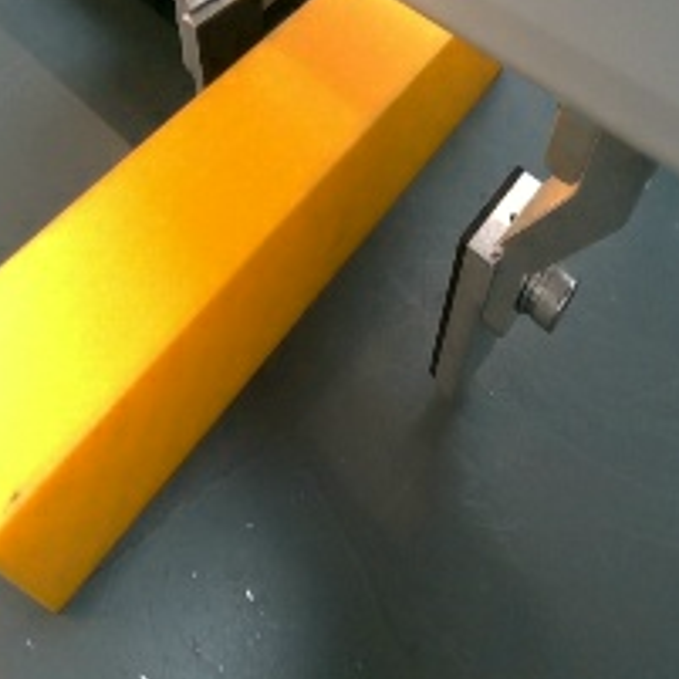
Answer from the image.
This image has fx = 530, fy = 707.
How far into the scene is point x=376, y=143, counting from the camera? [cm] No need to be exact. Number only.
14
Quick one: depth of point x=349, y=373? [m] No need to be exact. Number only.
0.15
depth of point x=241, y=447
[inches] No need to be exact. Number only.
5
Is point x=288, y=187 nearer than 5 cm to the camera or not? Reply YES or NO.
NO
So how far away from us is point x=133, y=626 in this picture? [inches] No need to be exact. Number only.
4
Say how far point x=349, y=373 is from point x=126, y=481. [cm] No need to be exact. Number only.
6
